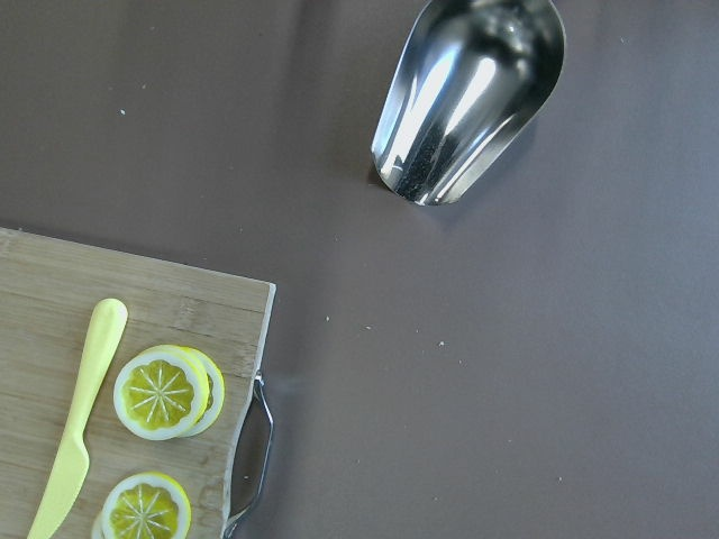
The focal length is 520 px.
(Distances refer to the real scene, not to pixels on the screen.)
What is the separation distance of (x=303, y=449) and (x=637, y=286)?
25.5 centimetres

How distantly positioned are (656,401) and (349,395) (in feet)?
0.686

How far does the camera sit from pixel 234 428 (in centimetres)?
34.7

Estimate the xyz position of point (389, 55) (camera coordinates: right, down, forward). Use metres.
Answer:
(0.020, -0.150, 0.368)

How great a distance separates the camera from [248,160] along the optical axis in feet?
1.203

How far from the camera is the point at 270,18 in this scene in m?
0.371

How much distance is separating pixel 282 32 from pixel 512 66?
162mm

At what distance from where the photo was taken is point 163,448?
1.133ft

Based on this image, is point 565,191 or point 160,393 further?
point 565,191

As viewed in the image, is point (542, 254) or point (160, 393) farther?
point (542, 254)

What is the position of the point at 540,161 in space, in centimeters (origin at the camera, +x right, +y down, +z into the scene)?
(12.5, -7.4, 36.1)

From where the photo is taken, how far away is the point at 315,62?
369 millimetres

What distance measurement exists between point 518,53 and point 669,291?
0.191 metres

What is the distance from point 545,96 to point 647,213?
0.113 metres

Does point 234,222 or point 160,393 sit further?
point 234,222

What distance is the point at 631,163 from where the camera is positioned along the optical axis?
0.360 meters

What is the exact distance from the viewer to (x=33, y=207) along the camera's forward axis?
1.207 feet

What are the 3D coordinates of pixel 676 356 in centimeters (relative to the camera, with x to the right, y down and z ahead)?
(21.6, 6.1, 35.4)

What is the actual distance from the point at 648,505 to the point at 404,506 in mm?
165

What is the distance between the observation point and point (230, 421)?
13.65 inches

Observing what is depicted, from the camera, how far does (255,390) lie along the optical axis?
35.4cm
